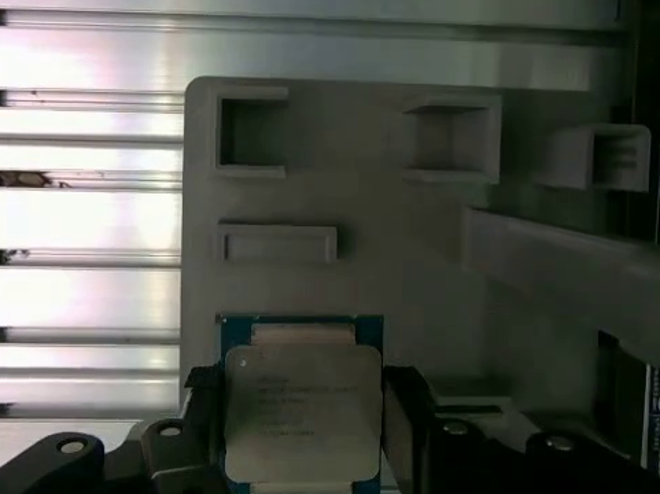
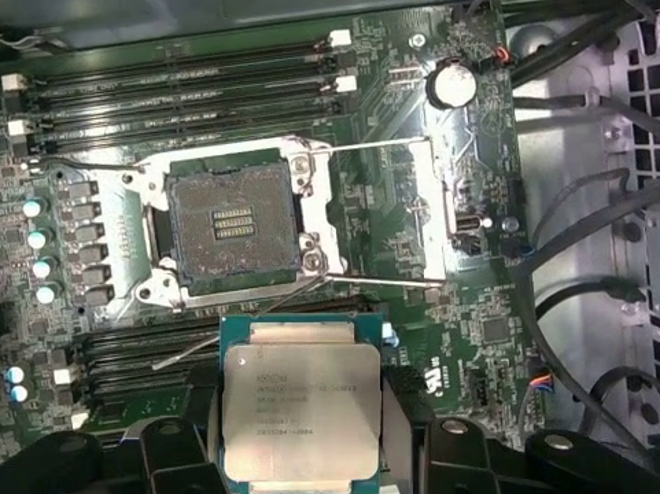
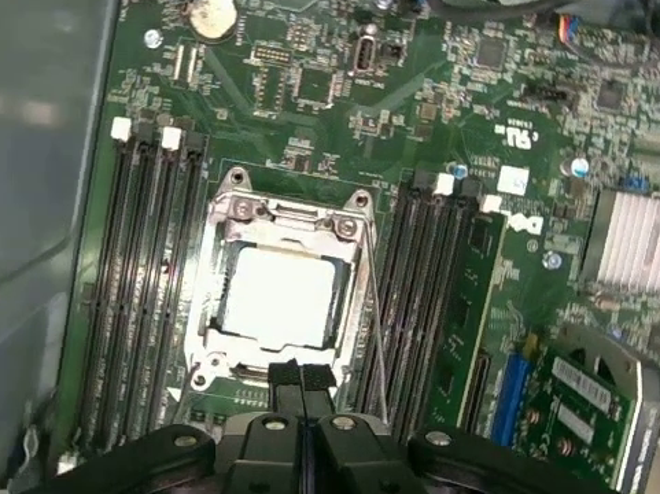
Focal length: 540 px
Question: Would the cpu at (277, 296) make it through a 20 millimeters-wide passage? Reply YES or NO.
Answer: NO.

